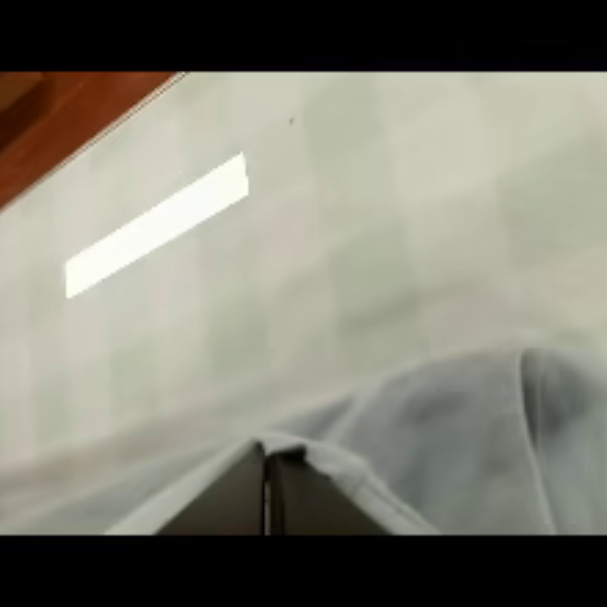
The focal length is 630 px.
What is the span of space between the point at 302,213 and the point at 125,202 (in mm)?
132

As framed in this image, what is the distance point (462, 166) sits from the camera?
25.7cm

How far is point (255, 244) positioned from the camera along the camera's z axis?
0.312 m

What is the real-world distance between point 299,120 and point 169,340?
0.132m

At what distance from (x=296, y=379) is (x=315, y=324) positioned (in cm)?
2.7

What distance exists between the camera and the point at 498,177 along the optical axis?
248mm

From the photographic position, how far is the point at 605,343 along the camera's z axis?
21.9cm

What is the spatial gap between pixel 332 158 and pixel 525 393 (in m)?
0.134

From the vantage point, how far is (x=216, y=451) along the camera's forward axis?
1.005ft

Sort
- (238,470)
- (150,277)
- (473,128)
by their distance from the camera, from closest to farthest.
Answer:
(238,470)
(473,128)
(150,277)

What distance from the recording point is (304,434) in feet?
0.914

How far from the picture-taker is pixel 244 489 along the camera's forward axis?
0.152 m

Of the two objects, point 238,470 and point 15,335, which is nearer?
point 238,470

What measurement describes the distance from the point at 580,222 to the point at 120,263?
24.8 cm

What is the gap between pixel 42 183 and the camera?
429 mm

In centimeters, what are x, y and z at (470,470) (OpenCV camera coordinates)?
(6.2, 6.2, 23.6)

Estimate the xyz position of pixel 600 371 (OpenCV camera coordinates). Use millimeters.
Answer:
(99, 23, 218)

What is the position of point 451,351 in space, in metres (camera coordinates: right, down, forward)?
(0.057, 0.019, 0.248)

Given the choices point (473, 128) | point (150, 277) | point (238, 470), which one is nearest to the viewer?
point (238, 470)

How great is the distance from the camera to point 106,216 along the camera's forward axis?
15.15 inches

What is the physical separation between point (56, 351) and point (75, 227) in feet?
0.265

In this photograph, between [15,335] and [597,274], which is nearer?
[597,274]
